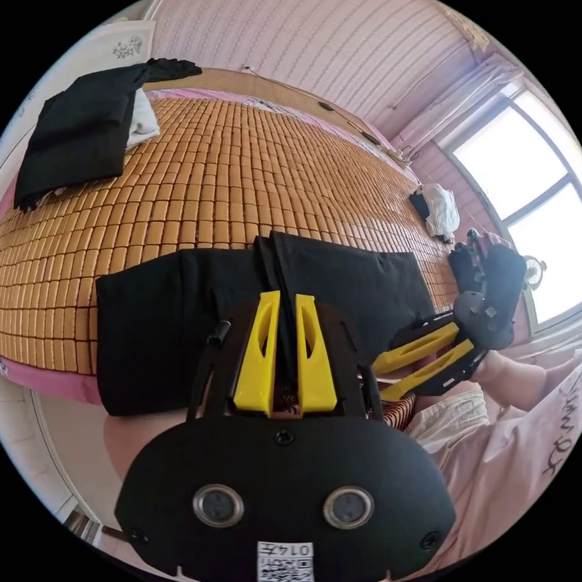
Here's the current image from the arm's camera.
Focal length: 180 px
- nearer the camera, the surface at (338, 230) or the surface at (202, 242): surface at (202, 242)
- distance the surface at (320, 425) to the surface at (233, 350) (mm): 49
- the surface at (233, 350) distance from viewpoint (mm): 79
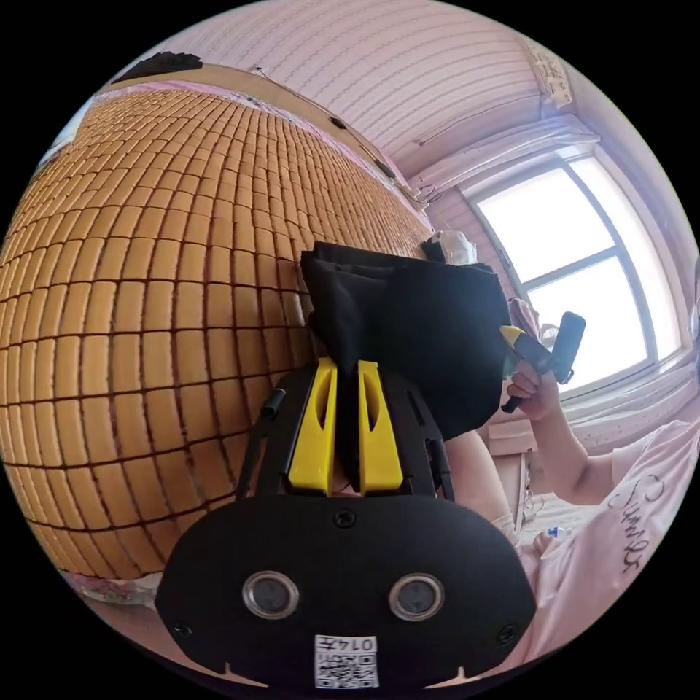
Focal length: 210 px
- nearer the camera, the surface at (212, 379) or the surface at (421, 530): surface at (421, 530)
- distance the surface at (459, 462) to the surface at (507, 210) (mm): 2400
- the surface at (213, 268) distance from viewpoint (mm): 157
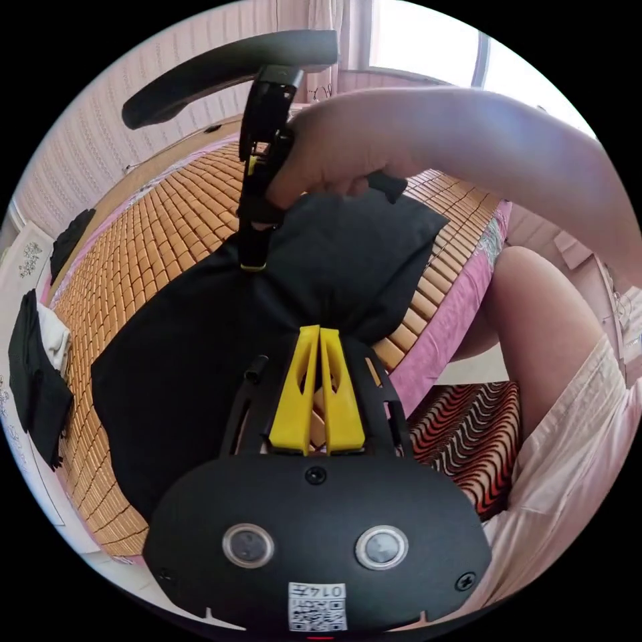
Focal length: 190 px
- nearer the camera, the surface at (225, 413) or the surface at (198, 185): surface at (225, 413)
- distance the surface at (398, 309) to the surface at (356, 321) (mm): 54
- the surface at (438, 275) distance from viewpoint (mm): 232
